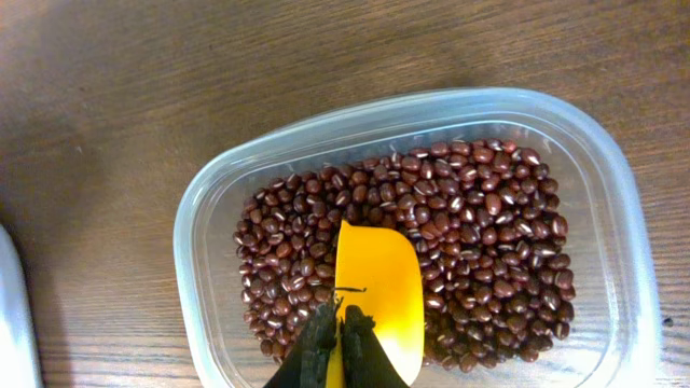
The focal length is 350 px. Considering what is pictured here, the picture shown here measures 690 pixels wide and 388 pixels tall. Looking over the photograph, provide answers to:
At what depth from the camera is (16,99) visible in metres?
0.262

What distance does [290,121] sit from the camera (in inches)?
8.06

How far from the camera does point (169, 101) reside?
0.743 ft

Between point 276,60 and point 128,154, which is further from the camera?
point 128,154

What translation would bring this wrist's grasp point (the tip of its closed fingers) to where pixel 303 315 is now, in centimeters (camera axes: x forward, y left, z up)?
(5.4, 1.6, -1.7)

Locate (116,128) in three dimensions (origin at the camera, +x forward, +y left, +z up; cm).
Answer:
(23.8, 15.4, 4.5)

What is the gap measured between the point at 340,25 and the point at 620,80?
0.463 feet

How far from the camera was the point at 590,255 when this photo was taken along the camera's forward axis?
12.6 centimetres

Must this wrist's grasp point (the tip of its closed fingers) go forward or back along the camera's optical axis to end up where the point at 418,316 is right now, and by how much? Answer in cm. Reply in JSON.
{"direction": "forward", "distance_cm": 2.2}

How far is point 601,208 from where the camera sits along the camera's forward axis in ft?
0.345

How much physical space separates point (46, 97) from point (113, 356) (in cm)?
19.4

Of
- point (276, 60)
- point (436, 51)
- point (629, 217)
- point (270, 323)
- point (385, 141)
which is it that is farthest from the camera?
point (276, 60)

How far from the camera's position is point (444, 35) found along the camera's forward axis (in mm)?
181

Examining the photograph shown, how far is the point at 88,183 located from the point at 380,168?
21.9 centimetres

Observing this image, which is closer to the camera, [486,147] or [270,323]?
[486,147]

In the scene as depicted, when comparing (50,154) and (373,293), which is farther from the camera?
(50,154)

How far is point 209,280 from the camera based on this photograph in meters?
0.145

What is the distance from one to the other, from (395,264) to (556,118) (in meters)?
0.068

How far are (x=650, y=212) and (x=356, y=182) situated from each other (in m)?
0.137

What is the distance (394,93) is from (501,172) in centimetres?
7.8

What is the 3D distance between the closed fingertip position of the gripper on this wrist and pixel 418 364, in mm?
36

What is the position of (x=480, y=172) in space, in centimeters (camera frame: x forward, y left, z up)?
(13.6, -5.4, 0.8)

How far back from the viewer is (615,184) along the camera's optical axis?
0.324 feet

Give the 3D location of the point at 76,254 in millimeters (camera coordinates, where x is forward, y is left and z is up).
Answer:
(251, 192, -44)

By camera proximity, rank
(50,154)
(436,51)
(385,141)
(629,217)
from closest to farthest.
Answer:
(629,217) < (385,141) < (436,51) < (50,154)

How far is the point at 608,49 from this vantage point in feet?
0.532

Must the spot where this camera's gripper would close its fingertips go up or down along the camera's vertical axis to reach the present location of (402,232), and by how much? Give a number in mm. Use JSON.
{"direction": "up", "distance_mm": 19}
